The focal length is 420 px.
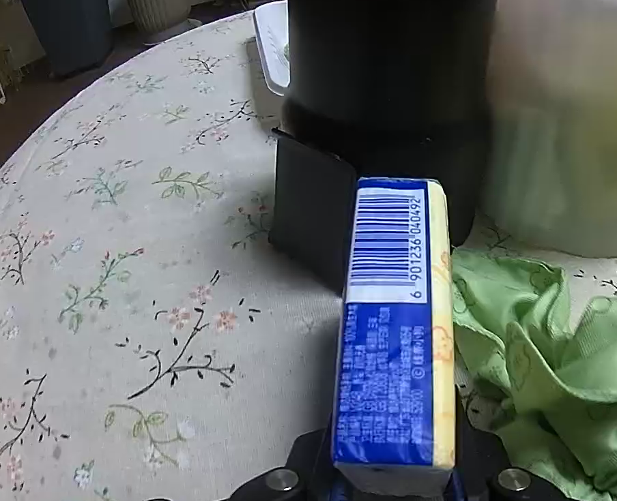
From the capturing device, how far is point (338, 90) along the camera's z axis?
0.395 ft

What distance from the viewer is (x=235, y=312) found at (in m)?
0.163

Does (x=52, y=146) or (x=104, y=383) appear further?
(x=52, y=146)

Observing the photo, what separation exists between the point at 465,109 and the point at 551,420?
98 millimetres

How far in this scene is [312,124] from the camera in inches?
5.29

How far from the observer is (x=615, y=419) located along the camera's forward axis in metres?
0.068

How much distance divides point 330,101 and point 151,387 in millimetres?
118

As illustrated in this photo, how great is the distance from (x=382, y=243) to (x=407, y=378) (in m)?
0.033

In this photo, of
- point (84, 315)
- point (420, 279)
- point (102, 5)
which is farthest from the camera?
point (102, 5)

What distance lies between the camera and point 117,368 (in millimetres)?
152

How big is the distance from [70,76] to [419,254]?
6.753 ft

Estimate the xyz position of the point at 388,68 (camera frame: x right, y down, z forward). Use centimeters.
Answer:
(2.1, -5.2, 11.0)

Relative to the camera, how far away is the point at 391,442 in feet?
0.230

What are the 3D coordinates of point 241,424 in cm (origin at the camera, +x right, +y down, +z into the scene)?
(-2.5, 5.8, 13.4)

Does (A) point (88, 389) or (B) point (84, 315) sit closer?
(A) point (88, 389)

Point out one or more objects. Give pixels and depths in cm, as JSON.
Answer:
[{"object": "tissue pack", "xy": [396, 335], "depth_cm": 8.3}]

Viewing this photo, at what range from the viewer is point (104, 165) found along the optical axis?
0.242 metres

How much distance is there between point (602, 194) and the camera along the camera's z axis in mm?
138
